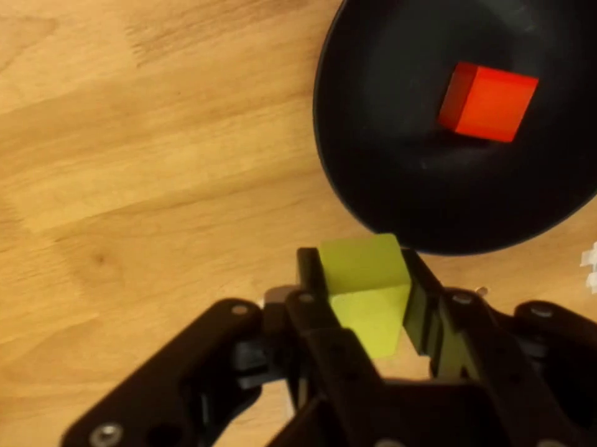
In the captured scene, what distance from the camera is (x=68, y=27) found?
250 mm

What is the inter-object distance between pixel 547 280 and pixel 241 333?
0.320 meters

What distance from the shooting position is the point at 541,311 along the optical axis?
0.122 meters

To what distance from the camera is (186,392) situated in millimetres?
90

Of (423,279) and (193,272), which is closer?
(423,279)

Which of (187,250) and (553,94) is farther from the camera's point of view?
(187,250)

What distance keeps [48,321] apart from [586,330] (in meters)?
0.339

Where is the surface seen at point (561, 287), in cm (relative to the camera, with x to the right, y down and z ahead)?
(20.2, 5.0, 36.3)

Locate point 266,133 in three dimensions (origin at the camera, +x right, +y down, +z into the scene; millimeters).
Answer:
(-21, -57, 288)

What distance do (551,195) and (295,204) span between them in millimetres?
151

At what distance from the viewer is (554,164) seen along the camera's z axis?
0.888 feet

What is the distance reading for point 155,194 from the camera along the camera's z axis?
298 millimetres

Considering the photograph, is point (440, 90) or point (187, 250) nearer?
point (440, 90)

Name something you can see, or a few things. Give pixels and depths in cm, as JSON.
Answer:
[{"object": "black bowl", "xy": [494, 186], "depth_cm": 29.0}, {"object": "table", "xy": [59, 249], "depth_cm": 30.7}, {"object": "yellow cube", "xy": [368, 295], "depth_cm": 14.7}, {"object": "orange cube", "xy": [490, 102], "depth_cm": 25.9}]

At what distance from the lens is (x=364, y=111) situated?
11.16 inches

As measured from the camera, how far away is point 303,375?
0.346 ft

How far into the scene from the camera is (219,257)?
323 mm

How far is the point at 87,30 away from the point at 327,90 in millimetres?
140
